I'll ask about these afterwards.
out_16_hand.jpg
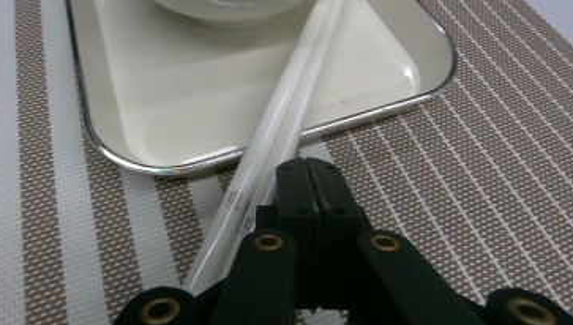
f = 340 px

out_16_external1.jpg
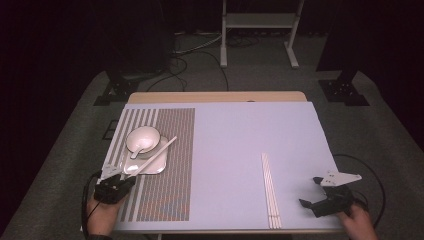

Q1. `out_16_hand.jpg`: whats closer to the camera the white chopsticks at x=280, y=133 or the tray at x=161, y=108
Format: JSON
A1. {"estimate": "white chopsticks"}

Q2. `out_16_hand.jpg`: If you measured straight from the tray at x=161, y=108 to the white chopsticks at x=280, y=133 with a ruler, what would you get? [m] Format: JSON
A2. {"estimate_m": 0.056}

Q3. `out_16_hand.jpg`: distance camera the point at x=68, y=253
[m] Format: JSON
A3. {"estimate_m": 0.112}

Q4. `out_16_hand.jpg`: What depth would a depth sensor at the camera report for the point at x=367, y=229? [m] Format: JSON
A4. {"estimate_m": 0.077}

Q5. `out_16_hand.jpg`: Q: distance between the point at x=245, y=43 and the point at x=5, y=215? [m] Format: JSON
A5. {"estimate_m": 0.119}

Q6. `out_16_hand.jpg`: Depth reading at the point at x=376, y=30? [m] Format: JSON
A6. {"estimate_m": 0.176}

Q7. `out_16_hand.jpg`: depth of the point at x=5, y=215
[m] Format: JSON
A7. {"estimate_m": 0.115}

